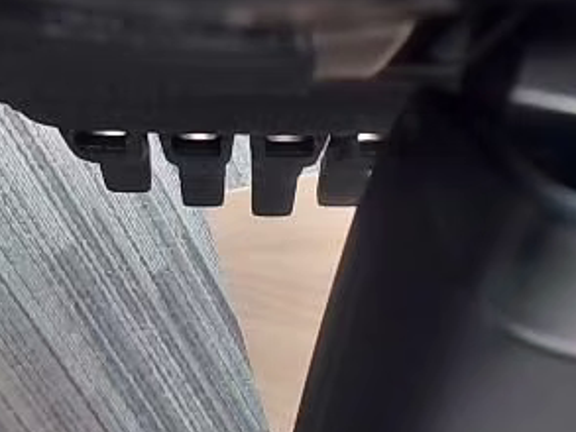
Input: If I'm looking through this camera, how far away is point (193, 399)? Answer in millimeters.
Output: About 673 mm
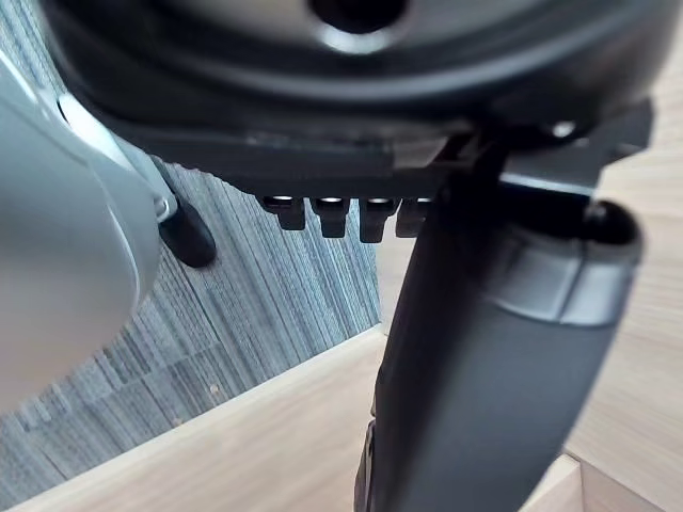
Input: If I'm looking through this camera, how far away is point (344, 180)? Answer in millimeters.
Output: About 77 mm
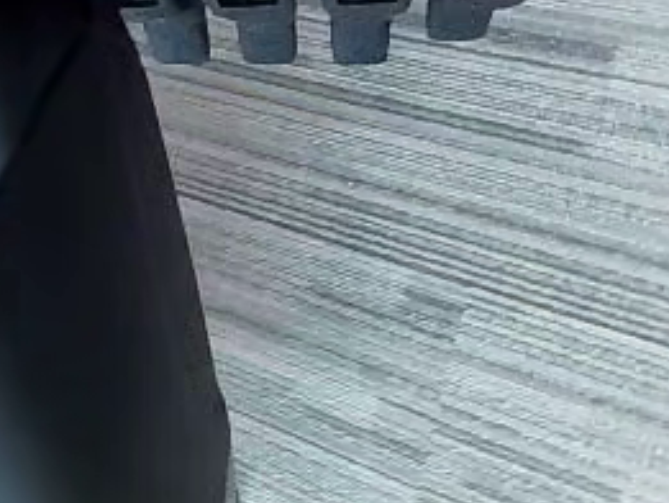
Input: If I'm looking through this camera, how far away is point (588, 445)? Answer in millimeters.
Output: About 638 mm
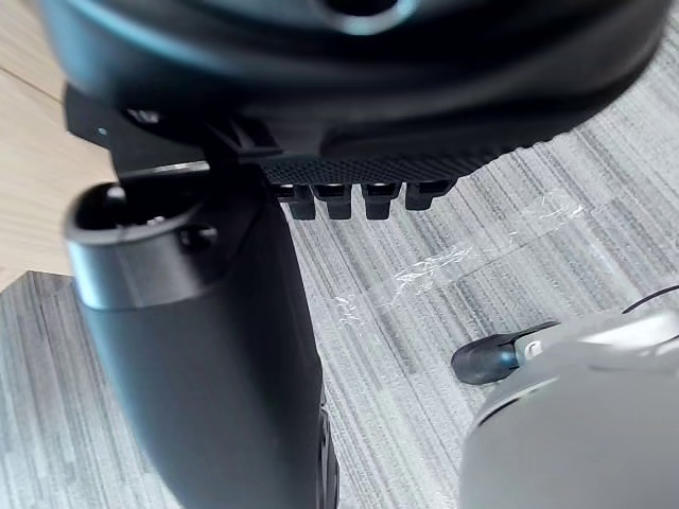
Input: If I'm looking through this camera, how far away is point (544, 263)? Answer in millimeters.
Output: About 563 mm
